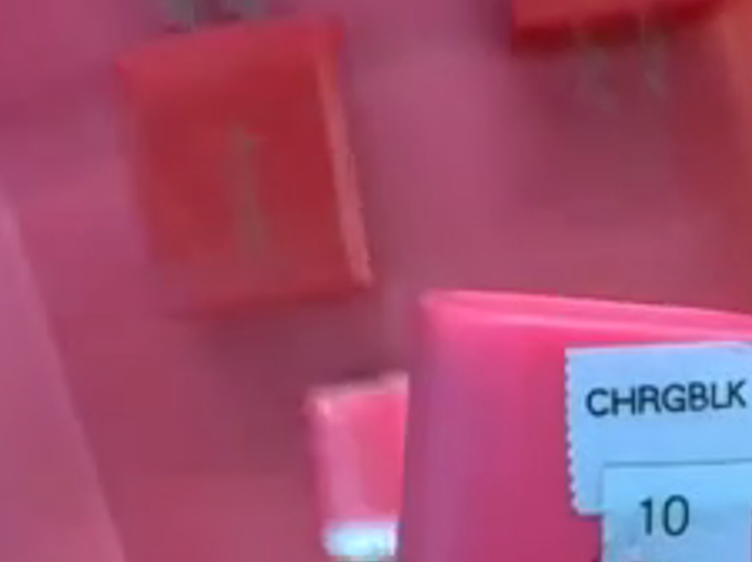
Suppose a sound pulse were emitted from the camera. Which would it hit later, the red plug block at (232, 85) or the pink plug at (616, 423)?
the red plug block
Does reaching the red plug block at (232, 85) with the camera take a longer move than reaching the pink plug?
yes
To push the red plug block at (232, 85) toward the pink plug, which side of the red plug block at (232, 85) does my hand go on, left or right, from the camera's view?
left
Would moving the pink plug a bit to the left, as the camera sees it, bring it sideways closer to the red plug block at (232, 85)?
yes
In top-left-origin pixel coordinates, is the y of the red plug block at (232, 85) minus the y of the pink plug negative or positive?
negative
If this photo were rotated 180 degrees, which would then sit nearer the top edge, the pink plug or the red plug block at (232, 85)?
the pink plug
